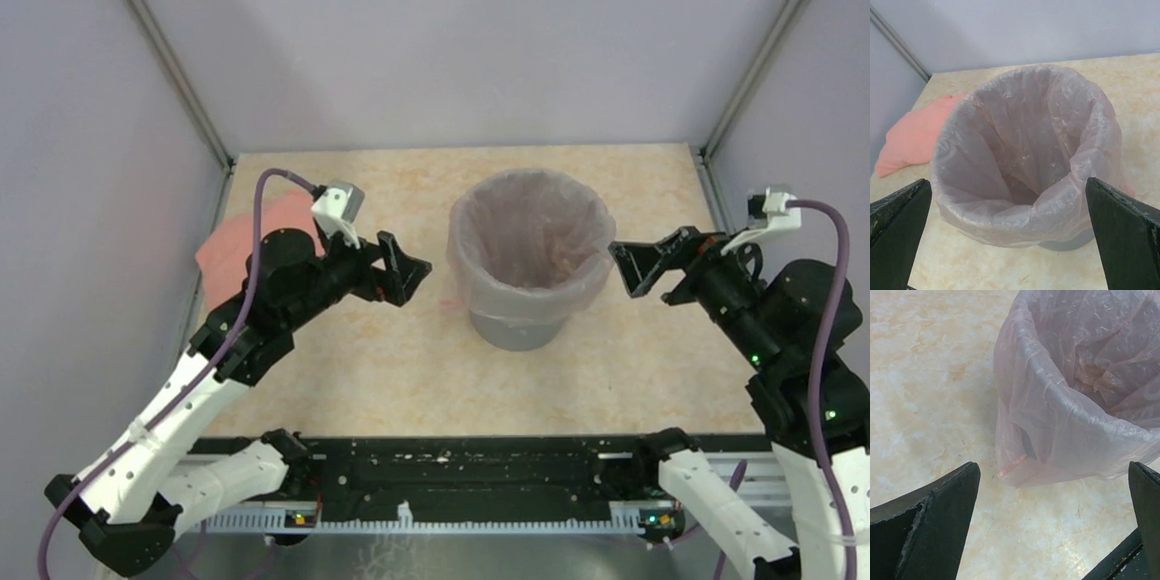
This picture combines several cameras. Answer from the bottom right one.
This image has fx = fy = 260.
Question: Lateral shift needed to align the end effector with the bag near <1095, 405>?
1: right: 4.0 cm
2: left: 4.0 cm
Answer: 1

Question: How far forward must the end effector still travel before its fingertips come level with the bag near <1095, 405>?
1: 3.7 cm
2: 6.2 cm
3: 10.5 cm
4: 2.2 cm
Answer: 3

